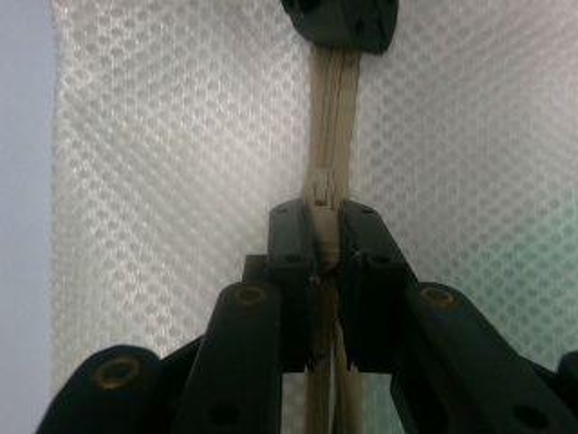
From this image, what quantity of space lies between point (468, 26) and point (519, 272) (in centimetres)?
7.5

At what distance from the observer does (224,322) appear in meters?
0.06

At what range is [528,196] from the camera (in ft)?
0.39

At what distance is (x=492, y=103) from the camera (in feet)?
0.39

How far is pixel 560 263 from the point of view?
0.12 meters

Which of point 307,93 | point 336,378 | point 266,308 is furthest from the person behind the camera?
point 307,93

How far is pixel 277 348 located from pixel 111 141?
88 millimetres

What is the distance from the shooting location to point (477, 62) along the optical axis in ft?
0.39

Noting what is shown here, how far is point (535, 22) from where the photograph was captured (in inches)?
4.63

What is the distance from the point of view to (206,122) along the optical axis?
117 millimetres

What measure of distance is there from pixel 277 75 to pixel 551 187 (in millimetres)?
89

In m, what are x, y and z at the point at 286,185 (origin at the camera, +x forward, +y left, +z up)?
(0.112, 0.001, 0.009)

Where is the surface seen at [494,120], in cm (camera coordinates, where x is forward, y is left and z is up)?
(11.9, -6.2, 2.9)

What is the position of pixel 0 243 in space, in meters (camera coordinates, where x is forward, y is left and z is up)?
(0.119, 0.089, -0.008)

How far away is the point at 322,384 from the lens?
93 millimetres

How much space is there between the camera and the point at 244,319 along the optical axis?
62 millimetres

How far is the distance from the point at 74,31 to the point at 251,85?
5.4 cm

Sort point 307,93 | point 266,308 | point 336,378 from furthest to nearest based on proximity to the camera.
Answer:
point 307,93
point 336,378
point 266,308

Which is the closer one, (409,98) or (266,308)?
(266,308)

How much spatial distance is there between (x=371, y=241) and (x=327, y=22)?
0.06m

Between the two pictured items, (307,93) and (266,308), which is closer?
(266,308)

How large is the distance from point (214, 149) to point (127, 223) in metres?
0.03

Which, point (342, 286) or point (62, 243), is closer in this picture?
point (342, 286)
